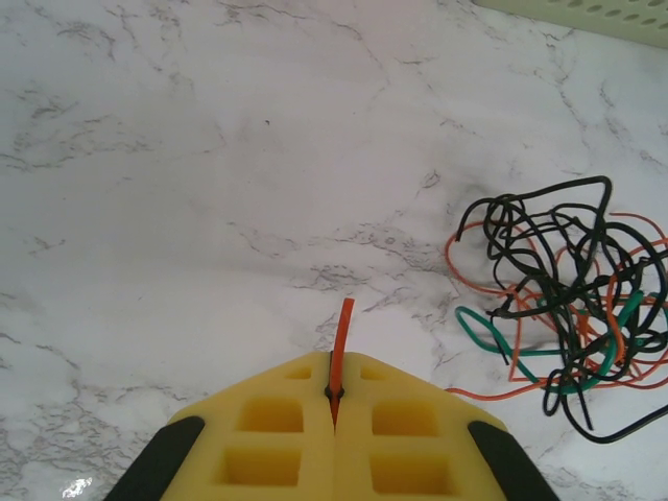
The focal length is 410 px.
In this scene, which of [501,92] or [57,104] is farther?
[501,92]

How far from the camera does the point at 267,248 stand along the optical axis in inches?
8.16

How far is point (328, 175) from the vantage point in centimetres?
21.9

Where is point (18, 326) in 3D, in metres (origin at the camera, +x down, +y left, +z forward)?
(0.033, 0.137, 0.176)

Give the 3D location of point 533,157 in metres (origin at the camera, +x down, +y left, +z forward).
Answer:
(-0.059, -0.128, 0.256)

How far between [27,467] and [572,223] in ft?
1.030

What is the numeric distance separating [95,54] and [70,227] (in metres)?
0.084

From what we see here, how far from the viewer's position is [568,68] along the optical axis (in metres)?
0.270

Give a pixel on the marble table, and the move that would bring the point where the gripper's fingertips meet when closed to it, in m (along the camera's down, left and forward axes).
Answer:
(188, 177), offset (-0.065, 0.072, 0.105)

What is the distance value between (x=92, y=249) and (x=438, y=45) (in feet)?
0.729

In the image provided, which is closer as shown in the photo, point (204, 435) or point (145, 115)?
point (204, 435)

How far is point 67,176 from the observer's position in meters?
0.186

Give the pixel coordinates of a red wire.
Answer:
[342, 329]

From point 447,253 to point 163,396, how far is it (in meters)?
0.166

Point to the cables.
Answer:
[564, 313]

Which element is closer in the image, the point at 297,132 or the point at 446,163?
the point at 297,132

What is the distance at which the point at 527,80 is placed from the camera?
0.853 ft

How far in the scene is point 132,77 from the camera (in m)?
0.197

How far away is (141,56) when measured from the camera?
19.9 centimetres

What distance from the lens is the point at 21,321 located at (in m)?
0.176
